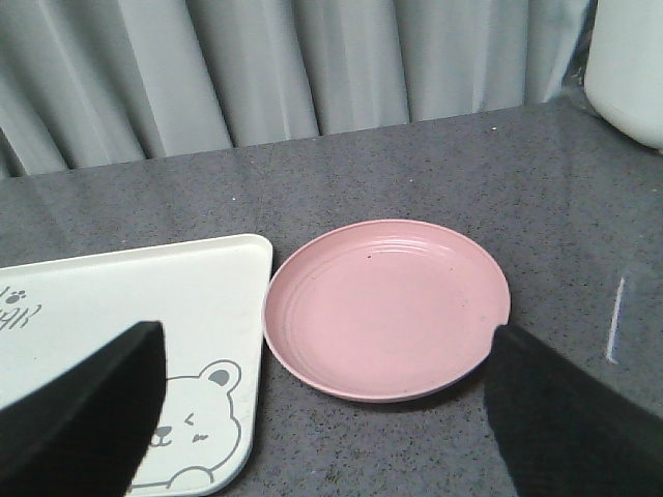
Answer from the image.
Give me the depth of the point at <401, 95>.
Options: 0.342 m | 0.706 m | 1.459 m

0.706 m

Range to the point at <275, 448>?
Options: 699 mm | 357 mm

357 mm

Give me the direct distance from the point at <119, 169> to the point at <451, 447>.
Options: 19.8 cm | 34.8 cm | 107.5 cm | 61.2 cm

61.2 cm

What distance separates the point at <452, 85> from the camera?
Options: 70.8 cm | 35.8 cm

70.8 cm

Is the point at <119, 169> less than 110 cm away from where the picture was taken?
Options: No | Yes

Yes

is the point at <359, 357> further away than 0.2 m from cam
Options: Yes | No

Yes

